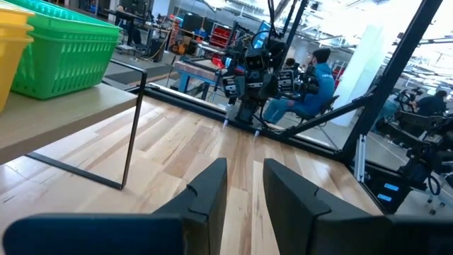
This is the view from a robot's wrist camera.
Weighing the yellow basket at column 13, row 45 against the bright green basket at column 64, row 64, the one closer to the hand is the yellow basket.
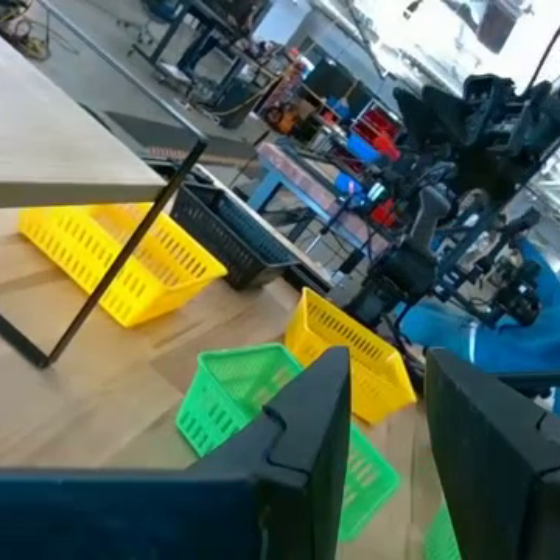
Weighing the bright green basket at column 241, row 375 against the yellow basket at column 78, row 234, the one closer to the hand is the bright green basket.
